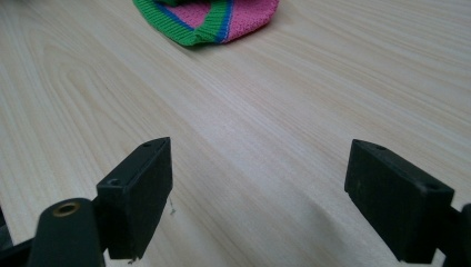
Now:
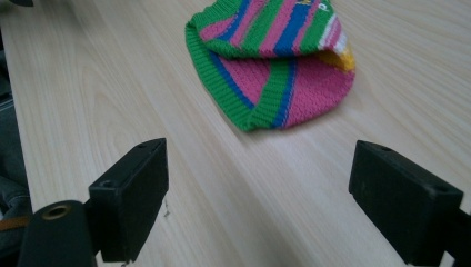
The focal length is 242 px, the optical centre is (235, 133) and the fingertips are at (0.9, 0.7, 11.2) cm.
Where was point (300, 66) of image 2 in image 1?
[236, 1]
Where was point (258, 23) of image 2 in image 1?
out of view
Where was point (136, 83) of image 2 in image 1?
[86, 34]
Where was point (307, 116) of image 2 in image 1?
[245, 27]
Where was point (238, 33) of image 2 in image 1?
out of view
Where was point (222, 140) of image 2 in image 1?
[173, 59]
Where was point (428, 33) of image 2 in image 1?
out of view
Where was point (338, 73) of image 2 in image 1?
[267, 0]
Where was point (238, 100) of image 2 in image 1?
[184, 29]
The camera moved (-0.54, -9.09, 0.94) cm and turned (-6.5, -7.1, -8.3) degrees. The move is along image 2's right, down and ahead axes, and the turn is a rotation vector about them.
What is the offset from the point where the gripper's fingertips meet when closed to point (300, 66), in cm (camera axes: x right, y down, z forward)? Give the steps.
In image 1: (236, 1)
Lens distortion: small
Corrected for the turn = (236, 1) rotated by (6.5, 7.1, 8.3) degrees = (290, -35)
Parallax in y = -35 - 66 = -101 px
Pixels from centre = -35 - 133 = -168 px
Depth = (focal length * move down - pixels from centre * move ahead) / parallax = (242 * (-9.09) - (-168) * 0.94) / (-101) = (-2199.78 - (-157.92)) / (-101) = -2041.86 / (-101) = 20.2 cm
Right of the camera = (x - centre x) * depth / focal length = (300 - 235) * 20.2 / 242 = 5.4 cm
Down from the camera = (y - centre y) * depth / focal length = (66 - 133) * 20.2 / 242 = -5.6 cm
From the fingertips = (right, down, depth) - fingertips = (5.4, -5.6, 20.2) - (0.9, 0.7, 11.2) = (4.5, -6.3, 9.0) cm
Between the fingers? no
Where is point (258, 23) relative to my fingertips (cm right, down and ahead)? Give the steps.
In image 1: out of view, so can't triangulate
Depth by eye ~ 20.9 cm
Right of the camera = (x - centre x) * depth / focal length = (258 - 235) * 20.9 / 242 = 2.0 cm
Down from the camera = (y - centre y) * depth / focal length = (23 - 133) * 20.9 / 242 = -9.5 cm
From the fingertips = (right, down, depth) - fingertips = (2.0, -9.5, 20.9) - (0.9, 0.7, 11.2) = (1.1, -10.2, 9.7) cm
Between the fingers? no
